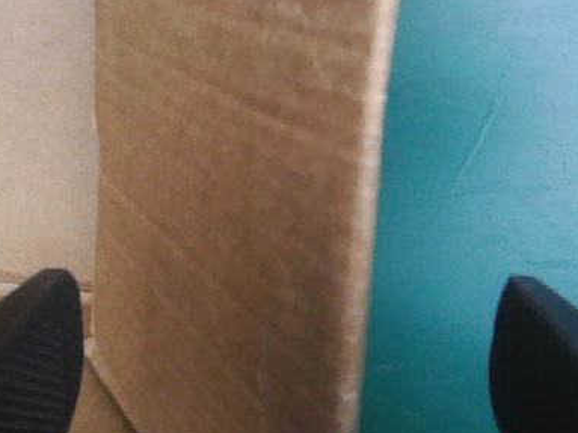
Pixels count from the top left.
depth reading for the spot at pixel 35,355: 0.104 m
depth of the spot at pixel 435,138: 0.203 m
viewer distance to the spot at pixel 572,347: 0.098 m
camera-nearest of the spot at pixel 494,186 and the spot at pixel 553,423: the spot at pixel 553,423
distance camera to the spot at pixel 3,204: 0.226 m
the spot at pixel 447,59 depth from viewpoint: 0.195 m
